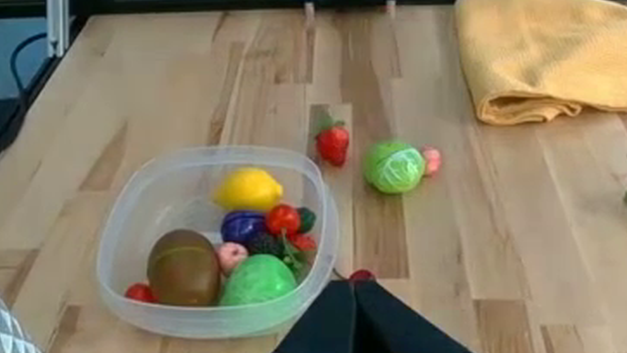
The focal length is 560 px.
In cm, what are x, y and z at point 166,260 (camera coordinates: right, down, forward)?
(-10.3, 5.9, 39.0)

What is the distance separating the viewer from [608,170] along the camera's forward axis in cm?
50.1

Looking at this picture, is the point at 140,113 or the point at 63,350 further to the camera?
the point at 140,113

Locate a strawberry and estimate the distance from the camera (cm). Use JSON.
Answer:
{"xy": [330, 142], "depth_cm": 51.2}

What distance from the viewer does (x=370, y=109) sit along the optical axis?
58.2 centimetres

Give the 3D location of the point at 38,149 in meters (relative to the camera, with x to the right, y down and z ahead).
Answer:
(-0.276, -0.027, 0.559)

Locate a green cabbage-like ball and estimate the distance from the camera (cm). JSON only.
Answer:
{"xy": [394, 168], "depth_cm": 46.7}

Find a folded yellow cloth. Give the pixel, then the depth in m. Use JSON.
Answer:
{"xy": [586, 51], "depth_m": 0.574}

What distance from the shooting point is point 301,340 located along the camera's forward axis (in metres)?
0.077

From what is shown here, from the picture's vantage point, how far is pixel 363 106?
588 mm

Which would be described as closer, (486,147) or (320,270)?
(320,270)

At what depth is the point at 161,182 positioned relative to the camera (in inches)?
19.62

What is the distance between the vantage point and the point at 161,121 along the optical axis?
58.3cm

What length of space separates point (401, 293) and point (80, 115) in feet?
1.301

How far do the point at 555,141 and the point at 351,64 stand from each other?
23.7 centimetres

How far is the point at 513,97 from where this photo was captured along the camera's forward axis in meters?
0.550

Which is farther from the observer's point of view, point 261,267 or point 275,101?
point 275,101

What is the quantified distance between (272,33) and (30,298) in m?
0.430

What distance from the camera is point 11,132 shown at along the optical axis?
1.878 feet

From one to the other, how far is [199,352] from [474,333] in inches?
7.56
